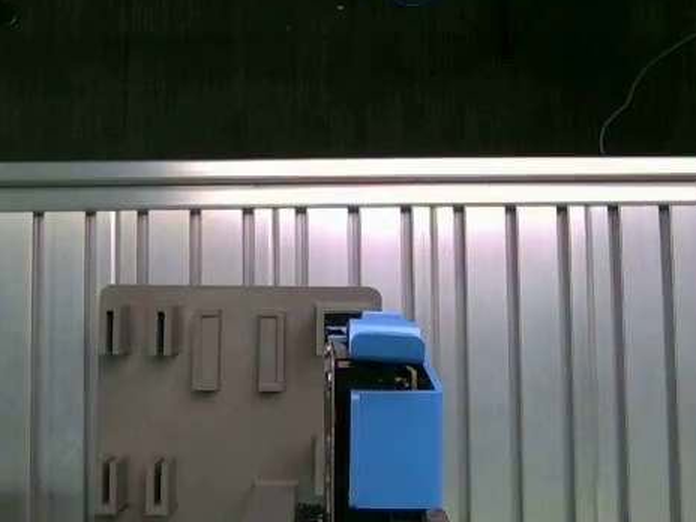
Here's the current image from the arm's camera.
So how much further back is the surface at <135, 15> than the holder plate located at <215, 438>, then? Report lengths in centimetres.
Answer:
roughly 83.3 centimetres
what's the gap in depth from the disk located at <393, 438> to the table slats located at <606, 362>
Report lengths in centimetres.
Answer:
roughly 32.7 centimetres
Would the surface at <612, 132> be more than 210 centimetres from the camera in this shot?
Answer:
no
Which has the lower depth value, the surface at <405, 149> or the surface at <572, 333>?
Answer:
the surface at <572, 333>
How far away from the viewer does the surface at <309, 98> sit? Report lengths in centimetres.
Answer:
roughly 125.5 centimetres
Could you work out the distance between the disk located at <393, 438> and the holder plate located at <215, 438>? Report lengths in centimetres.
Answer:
roughly 33.4 centimetres
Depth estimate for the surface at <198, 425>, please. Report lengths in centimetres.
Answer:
roughly 42.5 centimetres
